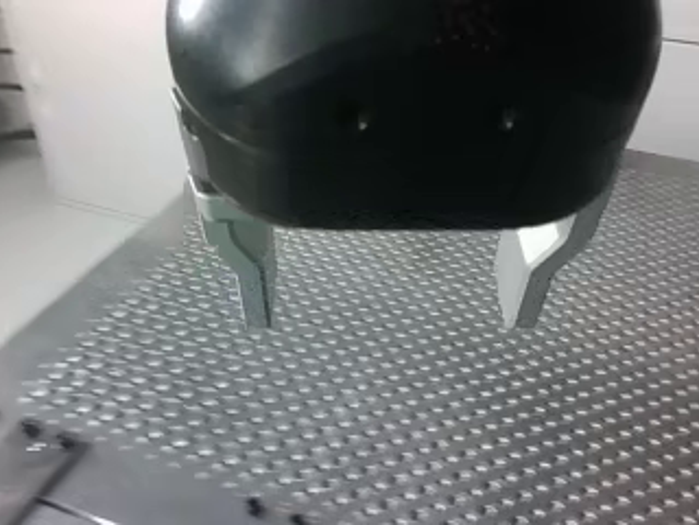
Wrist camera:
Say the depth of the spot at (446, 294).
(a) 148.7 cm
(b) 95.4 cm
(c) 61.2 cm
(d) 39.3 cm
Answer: (c)
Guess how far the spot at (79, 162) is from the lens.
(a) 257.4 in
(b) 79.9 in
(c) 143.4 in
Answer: (b)
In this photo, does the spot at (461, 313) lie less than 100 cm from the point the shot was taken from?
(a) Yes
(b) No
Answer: (a)
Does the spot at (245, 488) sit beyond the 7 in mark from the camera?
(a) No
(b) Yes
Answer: (b)
